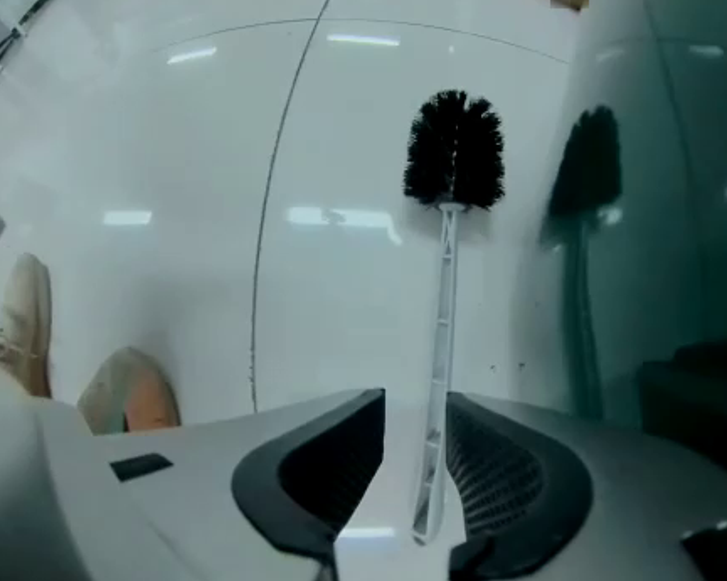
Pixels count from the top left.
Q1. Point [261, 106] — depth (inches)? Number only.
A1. 8.2

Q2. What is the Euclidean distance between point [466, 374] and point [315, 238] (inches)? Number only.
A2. 6.5

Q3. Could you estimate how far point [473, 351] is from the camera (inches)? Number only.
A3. 7.5

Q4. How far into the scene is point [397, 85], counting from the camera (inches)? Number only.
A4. 8.0

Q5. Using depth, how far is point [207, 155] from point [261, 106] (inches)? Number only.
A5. 2.7

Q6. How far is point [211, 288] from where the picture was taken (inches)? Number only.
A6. 8.0

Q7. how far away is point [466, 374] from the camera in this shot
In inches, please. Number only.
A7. 7.5

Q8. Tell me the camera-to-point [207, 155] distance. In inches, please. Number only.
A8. 8.3

